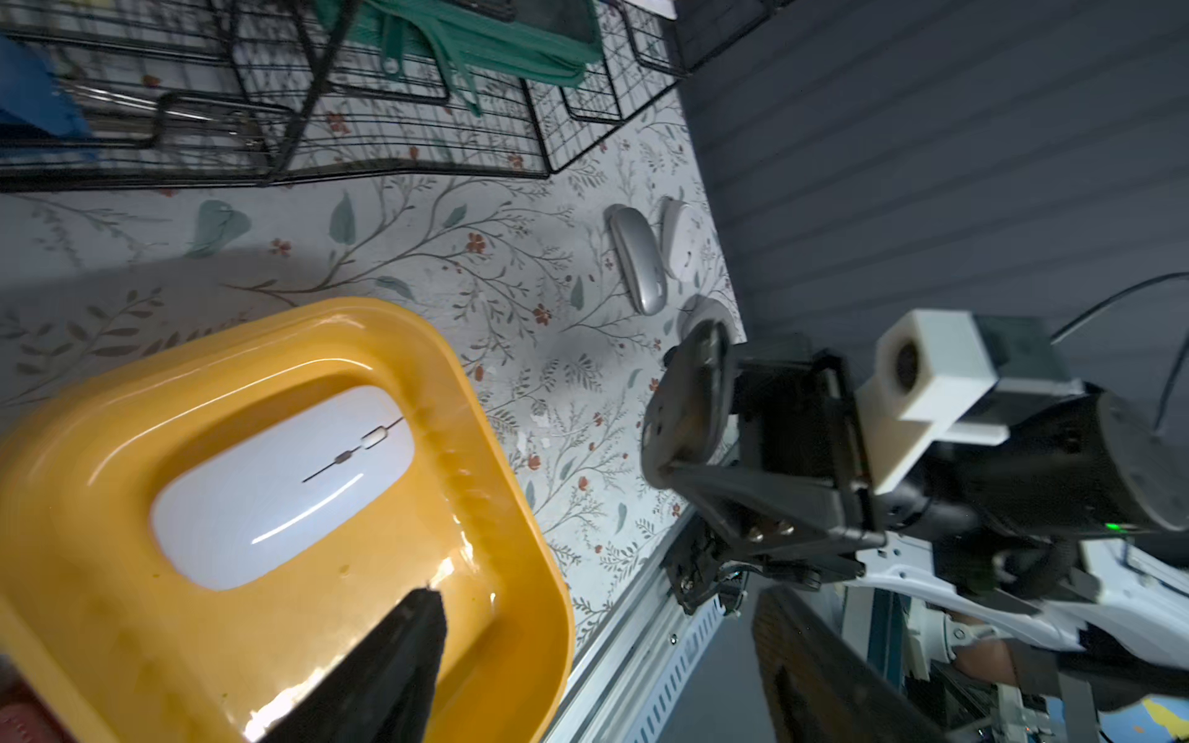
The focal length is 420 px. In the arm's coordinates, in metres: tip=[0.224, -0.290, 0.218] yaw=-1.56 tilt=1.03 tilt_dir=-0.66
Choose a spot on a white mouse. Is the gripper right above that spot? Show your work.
White mouse: pixel (283, 482)
Where the gripper would land: (338, 541)
Error right in the image ≈ -0.034 m
Error up in the image ≈ 0.028 m
Image right, in the arm's axes = (cos(yaw), sin(yaw)) = (cos(-1.56), sin(-1.56)) = (0.011, -1.000)
Image up, in the arm's axes = (-sin(yaw), cos(yaw)) = (1.000, 0.011)
Move = error right × image right + error up × image up = -0.034 × (0.011, -1.000) + 0.028 × (1.000, 0.011) = (0.028, 0.034) m
New position = tip + move = (0.224, -0.290) + (0.028, 0.034) = (0.252, -0.256) m
Distance to move = √(0.028² + 0.034²) = 0.044 m
Lined up (within 0.02 m)? 0.044 ≥ 0.02, so no
